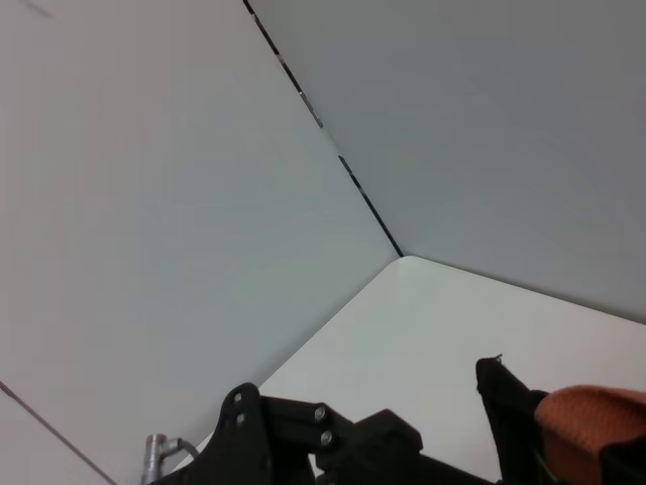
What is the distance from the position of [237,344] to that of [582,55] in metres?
0.462

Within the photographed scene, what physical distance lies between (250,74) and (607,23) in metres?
0.389

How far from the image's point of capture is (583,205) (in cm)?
42.7

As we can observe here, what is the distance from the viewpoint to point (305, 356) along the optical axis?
67.5 cm

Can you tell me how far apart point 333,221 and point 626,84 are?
1.346ft

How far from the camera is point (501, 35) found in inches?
14.88

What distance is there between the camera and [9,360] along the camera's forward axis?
569 mm

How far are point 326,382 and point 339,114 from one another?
10.79 inches

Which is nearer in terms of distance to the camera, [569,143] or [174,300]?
[569,143]

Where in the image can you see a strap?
(590, 418)

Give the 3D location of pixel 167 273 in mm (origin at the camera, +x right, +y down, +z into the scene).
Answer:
(-165, 30, 622)

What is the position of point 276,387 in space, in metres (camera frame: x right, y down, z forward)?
(-0.058, 0.154, 0.656)

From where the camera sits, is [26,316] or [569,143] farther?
[26,316]

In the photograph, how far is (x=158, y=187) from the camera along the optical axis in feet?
1.974

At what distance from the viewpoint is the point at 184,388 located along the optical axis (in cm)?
65.3

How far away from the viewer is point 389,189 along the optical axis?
65.7cm

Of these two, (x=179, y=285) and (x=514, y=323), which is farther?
(x=179, y=285)

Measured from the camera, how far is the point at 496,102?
42.4 centimetres
